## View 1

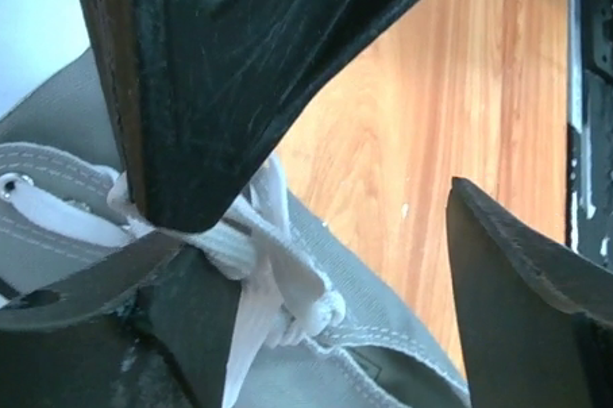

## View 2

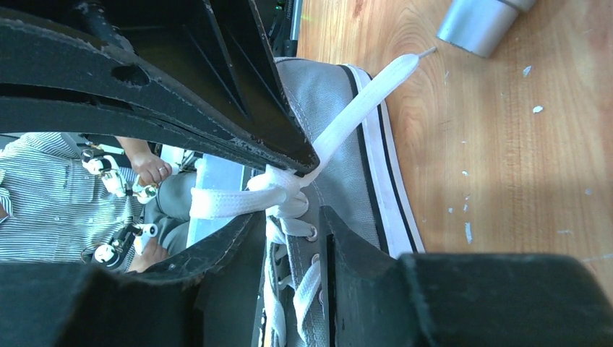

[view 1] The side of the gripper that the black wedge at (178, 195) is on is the left.
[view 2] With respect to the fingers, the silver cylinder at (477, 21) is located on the right.
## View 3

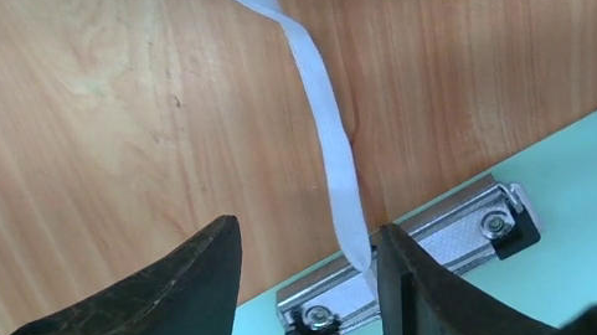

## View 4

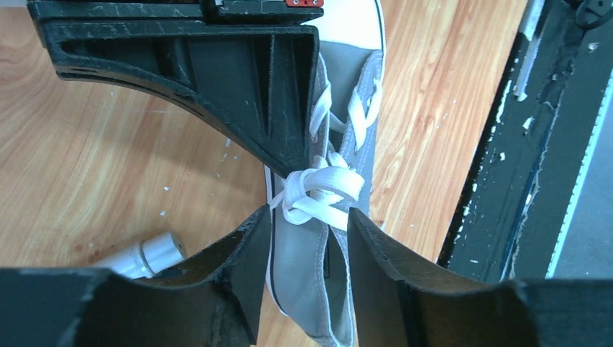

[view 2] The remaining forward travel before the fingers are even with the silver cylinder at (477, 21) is 1.8 inches.
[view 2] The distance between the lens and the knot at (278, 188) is 5.3 inches.
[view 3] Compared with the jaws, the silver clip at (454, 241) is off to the right.
